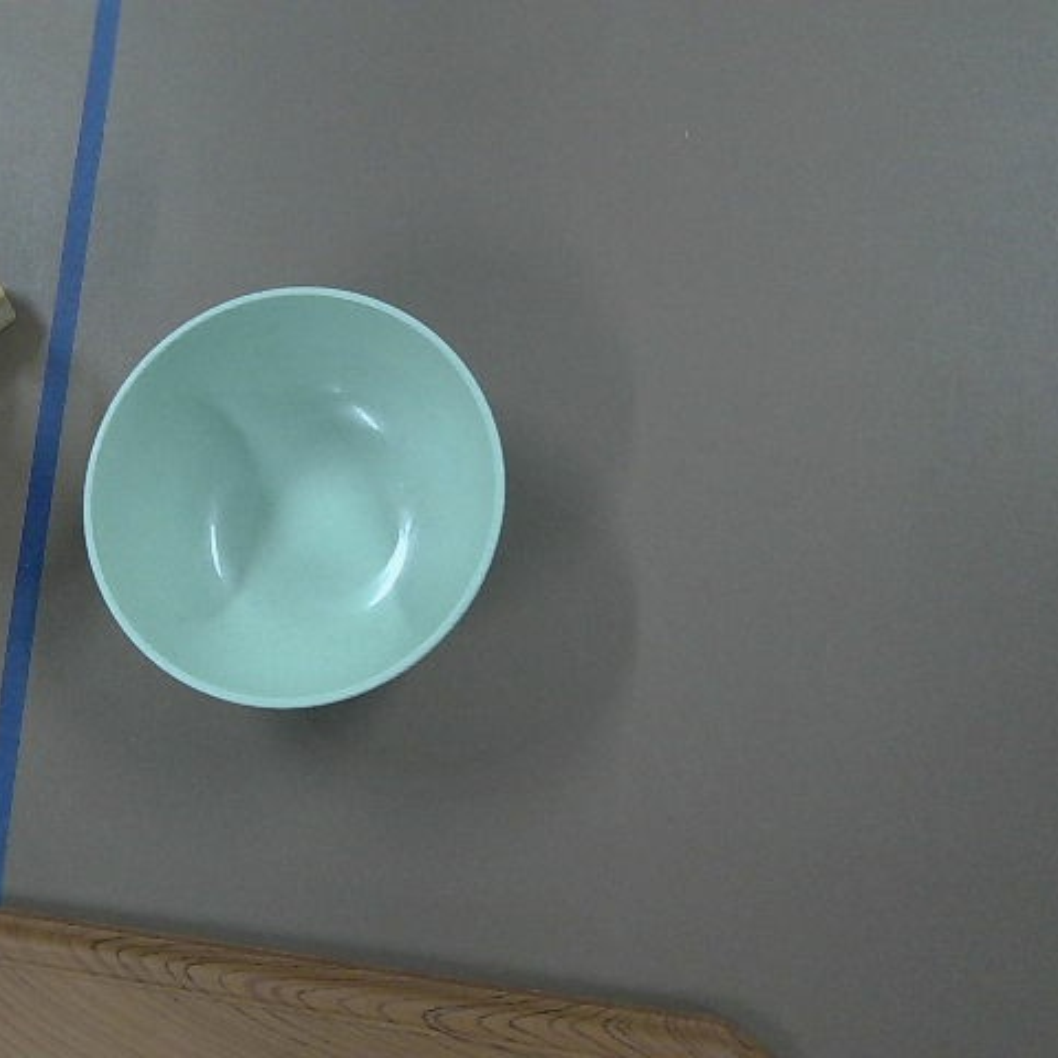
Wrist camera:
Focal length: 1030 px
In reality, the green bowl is 133 millimeters wide.
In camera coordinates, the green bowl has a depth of 370 millimeters.
